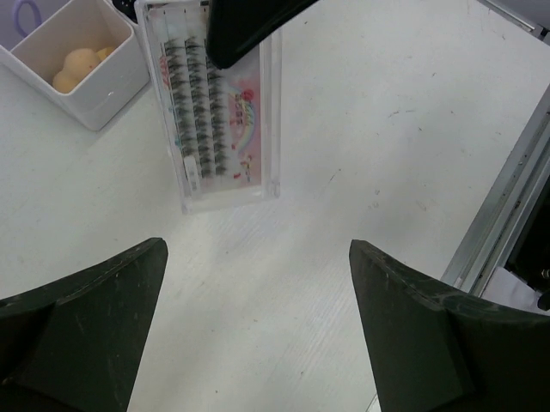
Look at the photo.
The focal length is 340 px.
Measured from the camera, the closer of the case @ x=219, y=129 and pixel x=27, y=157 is the case @ x=219, y=129.
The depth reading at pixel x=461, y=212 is 377 millimeters.
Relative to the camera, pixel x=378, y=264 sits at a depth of 112 millimeters.
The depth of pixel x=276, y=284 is 338 millimeters.
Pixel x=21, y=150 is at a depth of 349 millimeters.
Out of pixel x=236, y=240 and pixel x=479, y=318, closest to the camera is pixel x=479, y=318.
